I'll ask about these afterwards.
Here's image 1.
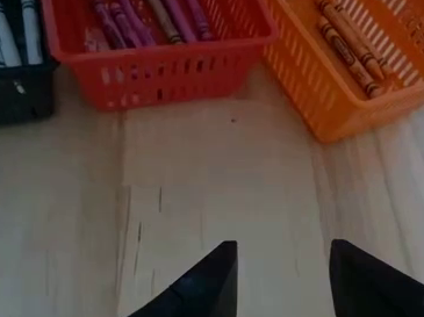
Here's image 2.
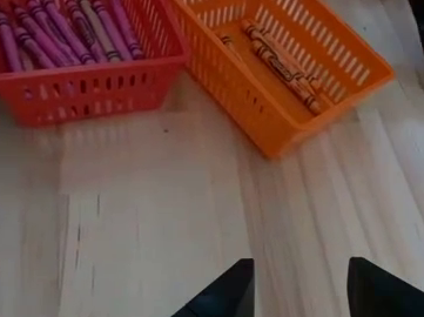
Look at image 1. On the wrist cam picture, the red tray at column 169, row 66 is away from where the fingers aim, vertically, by 4.8 centimetres up.
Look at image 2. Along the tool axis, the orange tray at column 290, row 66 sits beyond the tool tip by 24.7 centimetres.
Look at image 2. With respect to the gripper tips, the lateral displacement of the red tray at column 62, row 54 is 14.8 centimetres left.
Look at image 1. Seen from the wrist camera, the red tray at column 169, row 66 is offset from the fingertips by 5.4 centimetres left.
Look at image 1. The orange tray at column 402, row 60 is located 22.7 centimetres from the end effector's fingertips.
